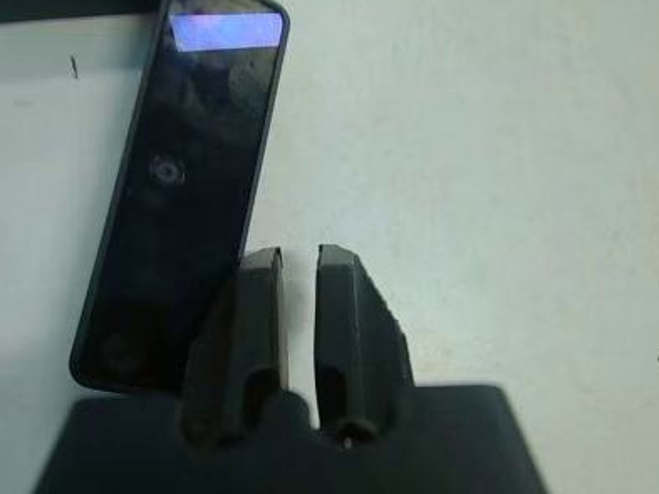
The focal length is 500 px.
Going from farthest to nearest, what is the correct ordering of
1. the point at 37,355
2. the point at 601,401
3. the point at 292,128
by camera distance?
the point at 601,401
the point at 292,128
the point at 37,355

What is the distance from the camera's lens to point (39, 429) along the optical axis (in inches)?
3.75

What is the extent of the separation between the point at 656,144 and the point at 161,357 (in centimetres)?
18.0

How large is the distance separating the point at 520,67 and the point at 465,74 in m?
0.022

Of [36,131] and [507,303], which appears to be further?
[507,303]

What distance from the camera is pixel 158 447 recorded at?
0.053m

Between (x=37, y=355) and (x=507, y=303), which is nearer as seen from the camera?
(x=37, y=355)

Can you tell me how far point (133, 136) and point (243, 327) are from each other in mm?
51

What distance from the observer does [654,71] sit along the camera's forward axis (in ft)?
0.622

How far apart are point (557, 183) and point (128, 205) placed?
129 millimetres

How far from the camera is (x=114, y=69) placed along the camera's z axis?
115mm

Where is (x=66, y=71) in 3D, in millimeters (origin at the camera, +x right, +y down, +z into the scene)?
(-59, -39, 110)

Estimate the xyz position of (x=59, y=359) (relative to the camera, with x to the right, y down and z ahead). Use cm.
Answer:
(-5.6, 2.3, 9.9)

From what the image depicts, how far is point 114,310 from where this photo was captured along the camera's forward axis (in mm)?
100

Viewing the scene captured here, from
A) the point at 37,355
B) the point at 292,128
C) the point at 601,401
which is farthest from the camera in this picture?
the point at 601,401

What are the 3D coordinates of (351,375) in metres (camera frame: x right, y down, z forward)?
(0.003, 0.020, 0.075)

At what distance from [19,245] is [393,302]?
89 millimetres

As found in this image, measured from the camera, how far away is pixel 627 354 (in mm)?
163

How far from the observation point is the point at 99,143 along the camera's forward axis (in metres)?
0.110

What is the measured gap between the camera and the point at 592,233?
16.5 centimetres

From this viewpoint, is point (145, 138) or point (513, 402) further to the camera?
point (513, 402)

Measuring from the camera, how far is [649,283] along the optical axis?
17.2cm

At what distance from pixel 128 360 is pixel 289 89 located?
7.8cm
